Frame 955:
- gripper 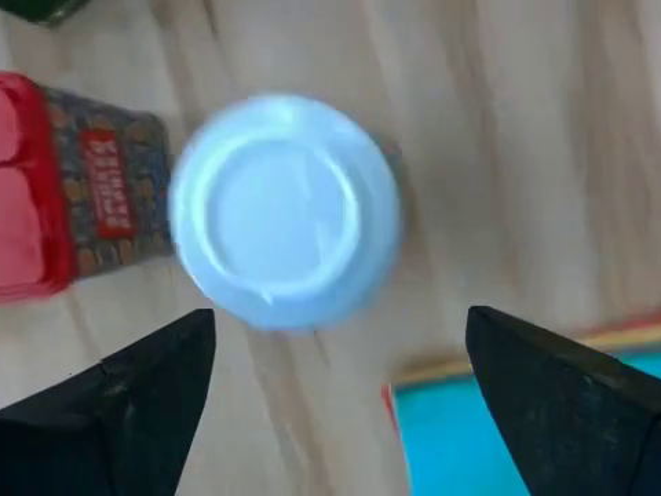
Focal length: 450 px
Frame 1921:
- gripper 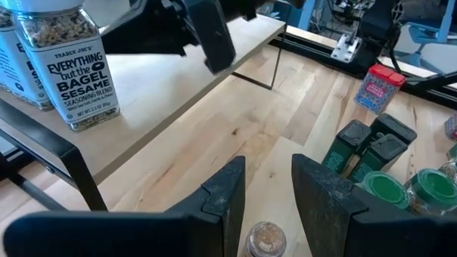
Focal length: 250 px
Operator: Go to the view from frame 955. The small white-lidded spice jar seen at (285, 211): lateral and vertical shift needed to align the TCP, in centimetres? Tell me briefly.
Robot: 1.2 centimeters left and 2.6 centimeters up in the gripper frame.
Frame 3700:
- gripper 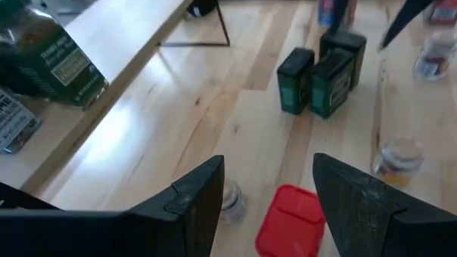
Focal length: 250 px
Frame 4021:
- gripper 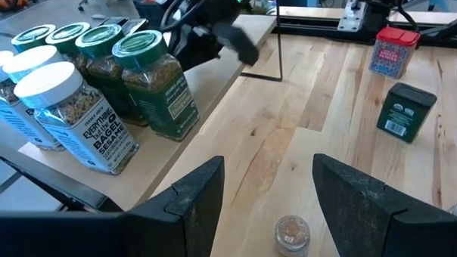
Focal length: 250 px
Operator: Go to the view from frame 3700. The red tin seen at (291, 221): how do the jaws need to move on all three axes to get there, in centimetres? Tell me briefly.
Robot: Head 3.0 centimeters right, 9.1 centimeters down and 6.8 centimeters forward.
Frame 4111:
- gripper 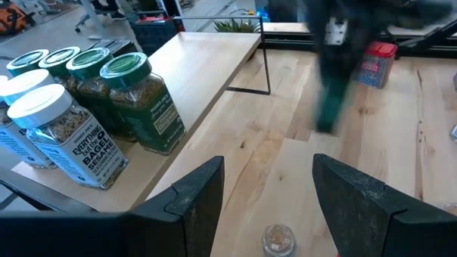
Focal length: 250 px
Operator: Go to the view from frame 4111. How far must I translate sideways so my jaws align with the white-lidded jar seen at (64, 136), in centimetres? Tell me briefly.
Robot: 16.3 centimeters left or so.
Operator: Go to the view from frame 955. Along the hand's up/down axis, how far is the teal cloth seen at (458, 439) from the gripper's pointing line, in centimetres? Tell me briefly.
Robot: Shift 7.4 centimeters down to line up.
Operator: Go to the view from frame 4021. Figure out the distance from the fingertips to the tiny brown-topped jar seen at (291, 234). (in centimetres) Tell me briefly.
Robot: About 19.6 centimeters straight-line.
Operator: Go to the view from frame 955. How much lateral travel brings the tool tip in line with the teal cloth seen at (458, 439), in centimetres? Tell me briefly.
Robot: Best guess: 5.4 centimeters right.
